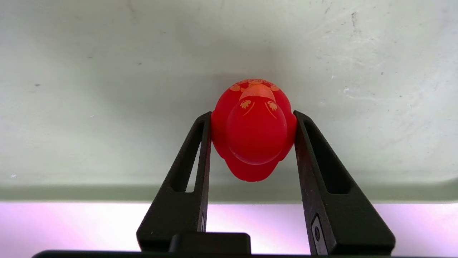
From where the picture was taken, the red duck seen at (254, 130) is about 10.7cm away.
